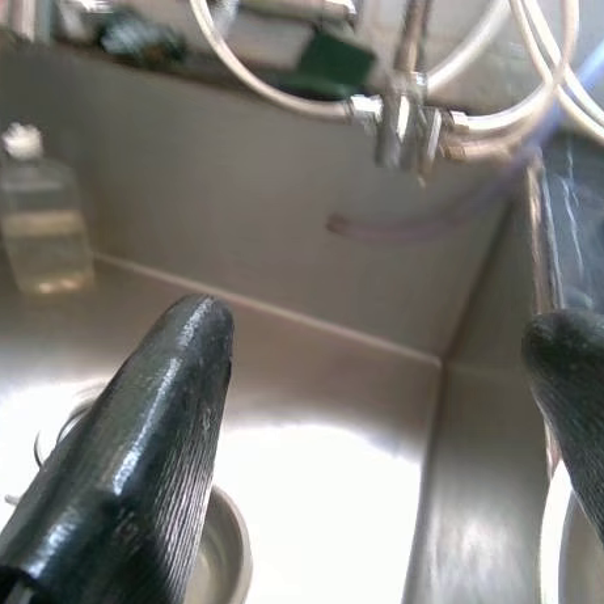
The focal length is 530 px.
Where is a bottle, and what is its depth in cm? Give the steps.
Location: (34, 197)
Opposite edges: (16, 123), (58, 291)
Size in the image = √((58 - 16)² + (291 - 123)²) = 173 px
Actual size ≈ 17.1 cm
Distance = focal length × actual size / size in the image = 530 × 17.1 / 173 = 52.4 cm
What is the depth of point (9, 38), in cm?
47.7
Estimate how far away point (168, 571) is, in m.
0.063
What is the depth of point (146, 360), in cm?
7.0
